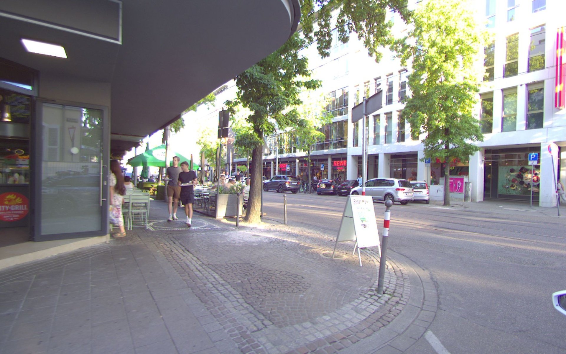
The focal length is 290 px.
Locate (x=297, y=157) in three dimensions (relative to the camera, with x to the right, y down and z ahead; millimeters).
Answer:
(1595, -2859, 39510)

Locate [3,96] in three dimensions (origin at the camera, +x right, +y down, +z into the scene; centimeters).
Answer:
(-682, -193, 703)

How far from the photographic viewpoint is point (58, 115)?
16.7 ft

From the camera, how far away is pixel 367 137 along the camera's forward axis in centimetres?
2876

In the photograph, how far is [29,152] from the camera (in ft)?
15.9

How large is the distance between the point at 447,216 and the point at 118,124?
14.9 meters

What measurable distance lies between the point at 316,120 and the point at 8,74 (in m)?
25.3

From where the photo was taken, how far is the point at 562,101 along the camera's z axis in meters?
17.0

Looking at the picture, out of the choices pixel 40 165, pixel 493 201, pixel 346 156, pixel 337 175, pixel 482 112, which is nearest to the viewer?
pixel 40 165

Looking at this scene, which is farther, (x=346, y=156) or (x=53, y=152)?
(x=346, y=156)

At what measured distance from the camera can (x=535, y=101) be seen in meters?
18.5

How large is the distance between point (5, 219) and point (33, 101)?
2965 millimetres

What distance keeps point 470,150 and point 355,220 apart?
16.8m

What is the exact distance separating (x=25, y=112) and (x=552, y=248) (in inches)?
419

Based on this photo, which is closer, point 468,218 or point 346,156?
point 468,218

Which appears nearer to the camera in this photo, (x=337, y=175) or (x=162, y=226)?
(x=162, y=226)

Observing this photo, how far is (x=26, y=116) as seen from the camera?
15.9 feet

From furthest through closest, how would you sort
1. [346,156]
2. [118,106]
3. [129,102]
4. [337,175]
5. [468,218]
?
1. [337,175]
2. [346,156]
3. [468,218]
4. [118,106]
5. [129,102]

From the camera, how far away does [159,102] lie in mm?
9180

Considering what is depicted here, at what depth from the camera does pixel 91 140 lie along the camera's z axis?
536 centimetres

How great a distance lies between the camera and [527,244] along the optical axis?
676 centimetres

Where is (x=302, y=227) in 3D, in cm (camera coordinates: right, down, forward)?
(48, 131, 811)

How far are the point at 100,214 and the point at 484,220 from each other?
11913 mm
